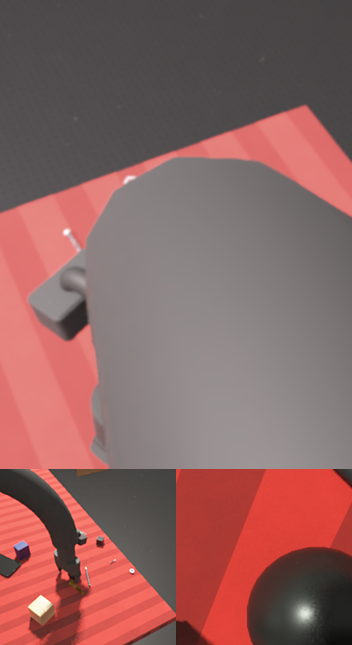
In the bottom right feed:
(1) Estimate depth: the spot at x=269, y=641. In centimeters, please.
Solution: 8.1 cm
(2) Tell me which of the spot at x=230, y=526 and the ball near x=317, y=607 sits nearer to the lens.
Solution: The ball near x=317, y=607
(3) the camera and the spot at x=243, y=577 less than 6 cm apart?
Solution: Nope
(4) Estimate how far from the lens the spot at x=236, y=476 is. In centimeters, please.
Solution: 10.7 cm
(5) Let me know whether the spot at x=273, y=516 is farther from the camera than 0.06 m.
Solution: Yep
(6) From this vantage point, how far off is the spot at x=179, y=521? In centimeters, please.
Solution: 11.0 cm
